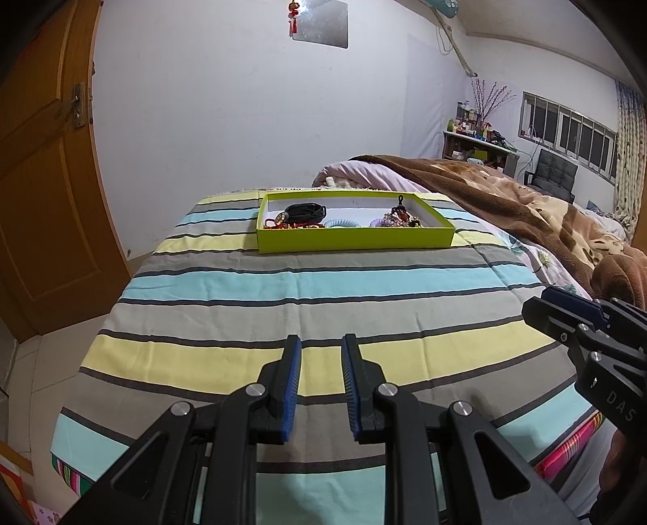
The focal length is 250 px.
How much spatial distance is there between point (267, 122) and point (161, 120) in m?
0.571

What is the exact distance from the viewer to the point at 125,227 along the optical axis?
99.1cm

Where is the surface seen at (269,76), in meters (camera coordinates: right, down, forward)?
(-0.269, -1.077, 0.990)

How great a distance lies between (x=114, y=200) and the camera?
890mm

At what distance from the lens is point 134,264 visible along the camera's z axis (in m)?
1.088

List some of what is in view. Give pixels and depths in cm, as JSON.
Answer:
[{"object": "striped cloth-covered counter", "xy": [324, 291], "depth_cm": 25.6}]

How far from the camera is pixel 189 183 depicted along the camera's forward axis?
3.602 feet

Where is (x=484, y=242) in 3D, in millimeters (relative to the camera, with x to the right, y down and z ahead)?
(275, -59, 348)

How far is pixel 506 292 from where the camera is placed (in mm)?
257

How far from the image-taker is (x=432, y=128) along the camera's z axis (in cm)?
183.3

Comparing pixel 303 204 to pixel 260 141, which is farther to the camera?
pixel 260 141

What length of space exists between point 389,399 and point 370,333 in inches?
5.61

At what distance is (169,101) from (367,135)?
129.8cm

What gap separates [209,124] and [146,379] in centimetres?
125.9

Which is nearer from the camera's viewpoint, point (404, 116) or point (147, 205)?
point (147, 205)

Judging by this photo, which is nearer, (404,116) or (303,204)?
(303,204)

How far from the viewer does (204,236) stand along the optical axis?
348 mm

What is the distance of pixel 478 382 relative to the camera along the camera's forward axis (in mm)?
162
